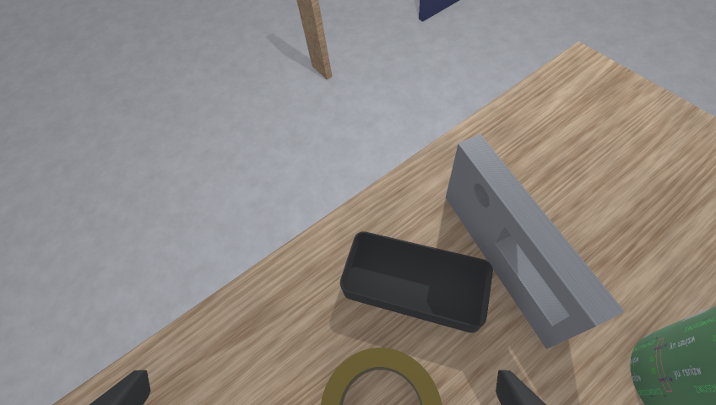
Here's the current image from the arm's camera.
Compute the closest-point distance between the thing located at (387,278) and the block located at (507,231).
0.010 m
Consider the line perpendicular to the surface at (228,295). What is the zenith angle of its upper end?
0°
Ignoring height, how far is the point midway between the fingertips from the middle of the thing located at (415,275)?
0.130 m
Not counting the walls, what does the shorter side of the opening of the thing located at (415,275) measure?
0.068 m
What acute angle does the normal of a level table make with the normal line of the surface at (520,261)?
0°
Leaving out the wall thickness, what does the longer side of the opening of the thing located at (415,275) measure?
0.147 m
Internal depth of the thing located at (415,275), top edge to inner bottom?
0.026 m
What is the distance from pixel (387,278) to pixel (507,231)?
0.136 m
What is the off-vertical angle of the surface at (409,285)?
90°
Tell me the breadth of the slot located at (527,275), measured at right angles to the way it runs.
0.040 m
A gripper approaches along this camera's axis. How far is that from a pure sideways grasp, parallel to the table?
60°
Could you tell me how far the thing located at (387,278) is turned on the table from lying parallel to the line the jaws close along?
17°
